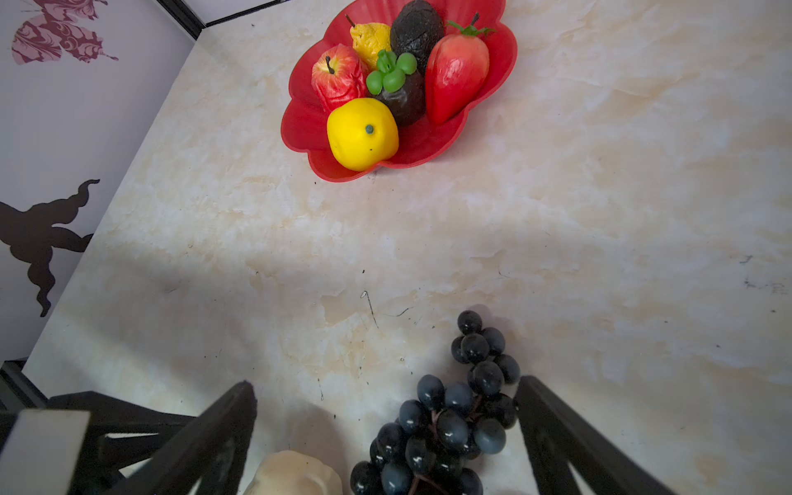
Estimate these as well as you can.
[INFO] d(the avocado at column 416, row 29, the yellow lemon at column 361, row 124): 13cm.
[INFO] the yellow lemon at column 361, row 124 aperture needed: 6cm.
